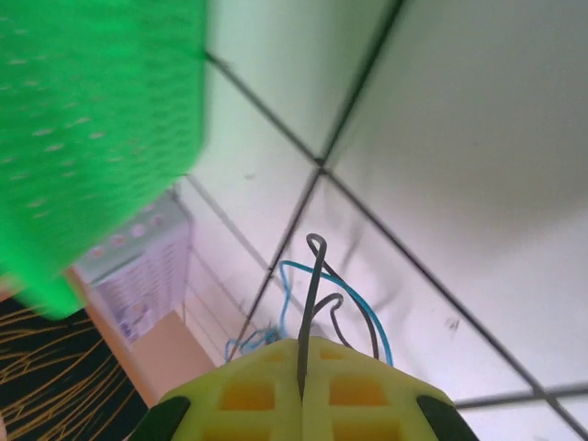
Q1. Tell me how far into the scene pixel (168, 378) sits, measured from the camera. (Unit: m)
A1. Pixel (168, 378) sits about 0.602 m away.

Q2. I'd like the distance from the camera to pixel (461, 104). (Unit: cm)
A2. 8.3 cm.

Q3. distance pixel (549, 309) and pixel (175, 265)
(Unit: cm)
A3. Looks like 28.9 cm.

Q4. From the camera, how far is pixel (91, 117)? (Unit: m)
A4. Maybe 0.107 m.

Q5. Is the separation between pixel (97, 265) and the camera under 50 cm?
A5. Yes.

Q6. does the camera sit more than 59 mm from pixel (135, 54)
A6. Yes.

